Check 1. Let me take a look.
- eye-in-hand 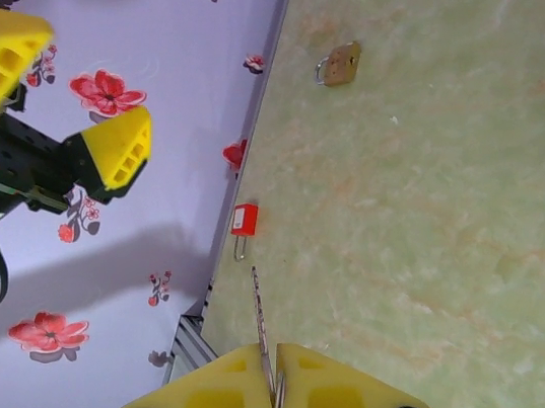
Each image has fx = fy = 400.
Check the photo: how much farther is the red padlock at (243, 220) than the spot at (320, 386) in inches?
roughly 20.1 inches

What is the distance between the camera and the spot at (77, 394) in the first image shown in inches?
roughly 26.4 inches

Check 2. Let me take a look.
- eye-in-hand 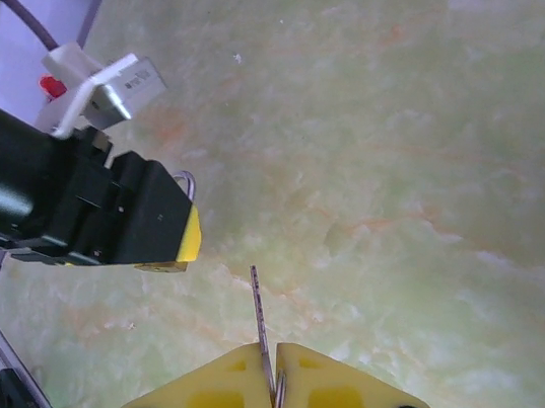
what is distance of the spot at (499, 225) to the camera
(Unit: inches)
roughly 7.4 inches

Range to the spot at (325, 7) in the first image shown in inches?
roughly 22.2 inches

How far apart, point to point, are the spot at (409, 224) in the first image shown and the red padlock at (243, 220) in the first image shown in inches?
roughly 11.0 inches

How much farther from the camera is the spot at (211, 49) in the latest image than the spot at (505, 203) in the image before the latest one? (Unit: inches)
2.6 inches

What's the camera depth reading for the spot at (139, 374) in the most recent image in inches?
roughly 12.1 inches

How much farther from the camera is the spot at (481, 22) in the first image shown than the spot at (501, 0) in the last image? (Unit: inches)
5.0 inches

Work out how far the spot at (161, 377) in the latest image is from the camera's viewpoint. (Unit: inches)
roughly 11.5 inches

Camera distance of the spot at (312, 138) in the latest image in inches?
roughly 10.5 inches

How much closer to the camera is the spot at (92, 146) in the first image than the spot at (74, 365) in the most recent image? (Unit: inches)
2.4 inches

